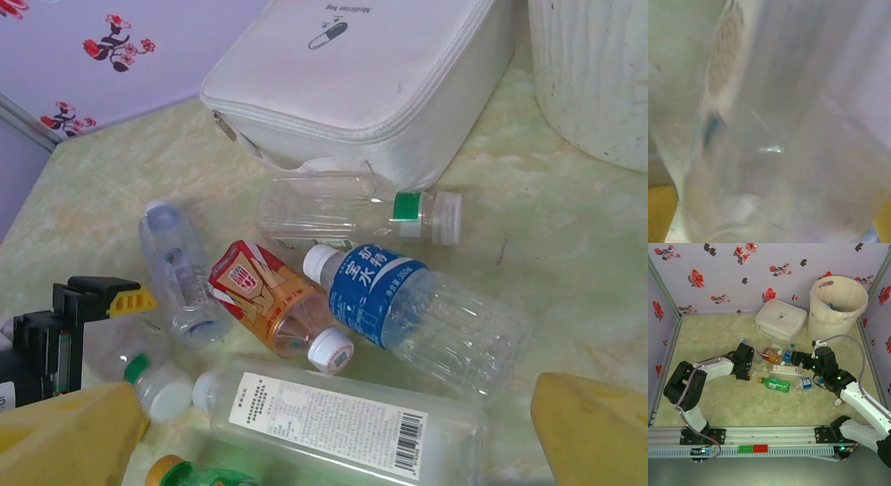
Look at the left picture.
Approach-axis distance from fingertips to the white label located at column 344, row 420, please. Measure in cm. About 9.3cm.
